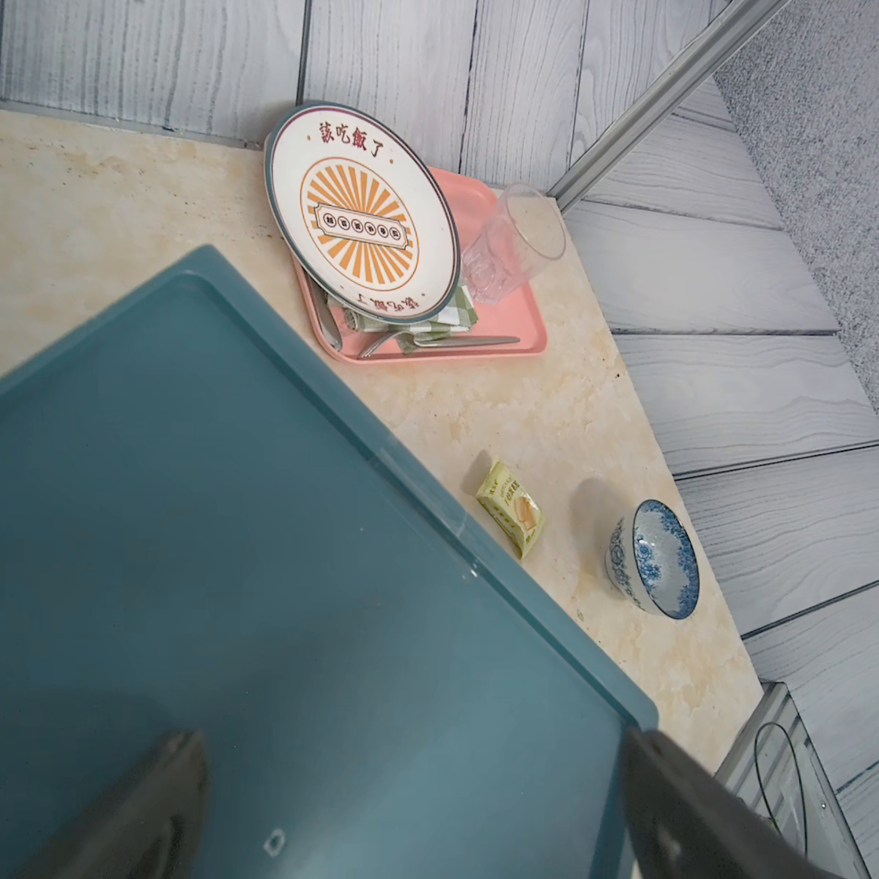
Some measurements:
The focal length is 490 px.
Operator: I need the distance between the fingertips and the blue case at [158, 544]. Report lengths in cm. Leave out the unit.
Robot: 6.7
